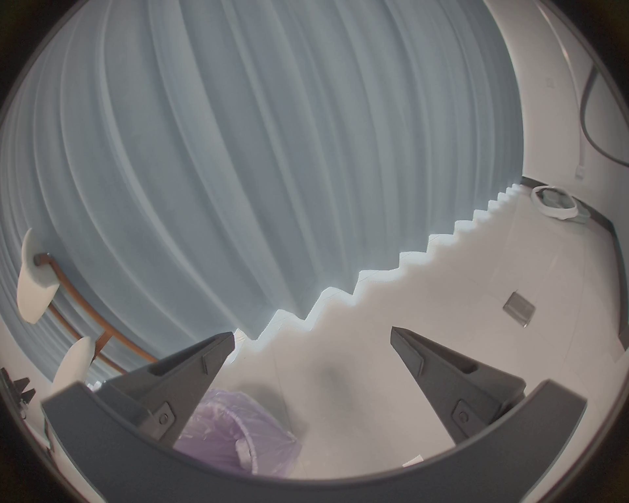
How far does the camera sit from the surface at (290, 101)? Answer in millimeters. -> 304 mm.
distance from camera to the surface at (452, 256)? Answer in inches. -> 24.6 in.
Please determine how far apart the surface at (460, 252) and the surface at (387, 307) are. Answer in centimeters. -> 45.3 cm.
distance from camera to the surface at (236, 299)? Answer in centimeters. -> 50.7 cm.
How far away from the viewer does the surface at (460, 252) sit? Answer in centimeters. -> 62.3 cm.
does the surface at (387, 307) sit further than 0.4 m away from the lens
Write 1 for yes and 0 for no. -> 1
